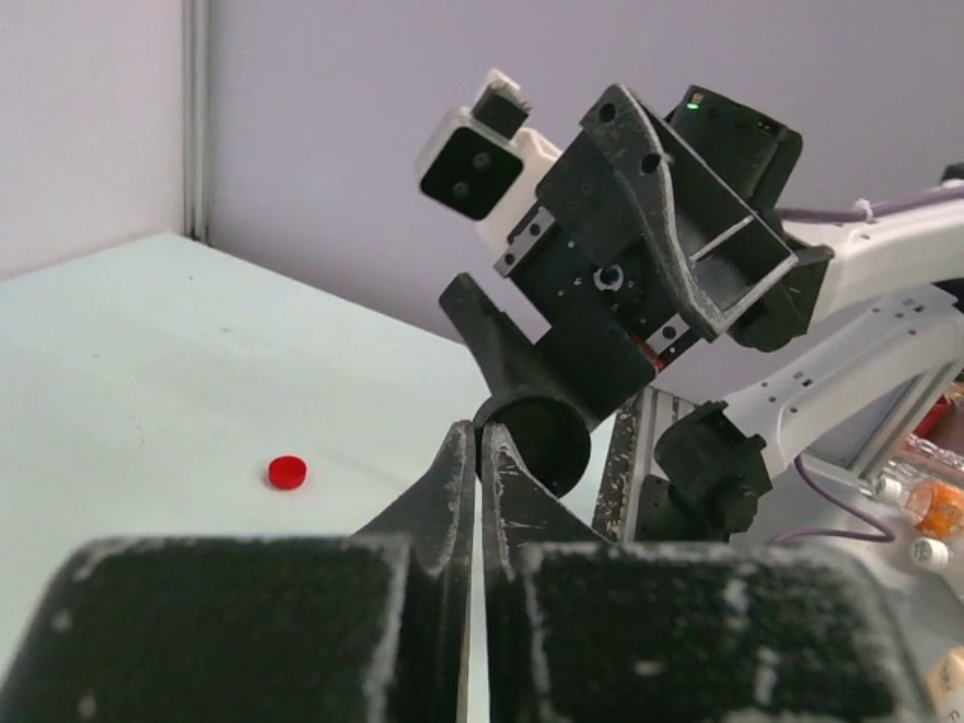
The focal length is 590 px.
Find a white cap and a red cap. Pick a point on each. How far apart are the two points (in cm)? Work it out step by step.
White cap: at (928, 553), depth ~ 58.8 cm
Red cap: at (289, 470), depth ~ 51.2 cm
Difference in the image plane ~ 62.6 cm
Depth difference = 58.8 - 51.2 = 7.6 cm
Straight-line distance = sqrt(difference in the image plane**2 + depth difference**2) = sqrt(62.6**2 + 7.6**2) = 63.1 cm
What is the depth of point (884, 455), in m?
0.749
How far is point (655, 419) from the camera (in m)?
0.764
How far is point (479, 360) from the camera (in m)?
0.270
